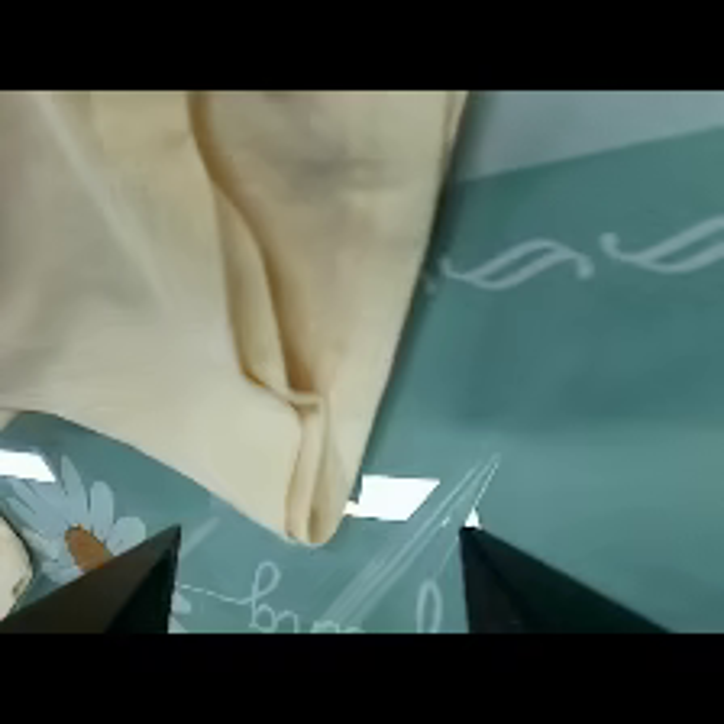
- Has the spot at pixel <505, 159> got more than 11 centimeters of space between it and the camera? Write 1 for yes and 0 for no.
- 1
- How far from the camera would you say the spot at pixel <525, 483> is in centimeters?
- Close to 18.5 centimeters.
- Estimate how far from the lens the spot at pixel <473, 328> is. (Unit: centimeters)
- About 17.4 centimeters from the camera.
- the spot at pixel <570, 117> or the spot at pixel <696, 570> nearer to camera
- That would be the spot at pixel <570, 117>.
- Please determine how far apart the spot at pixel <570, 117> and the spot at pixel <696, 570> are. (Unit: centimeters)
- 10.3 centimeters or so.
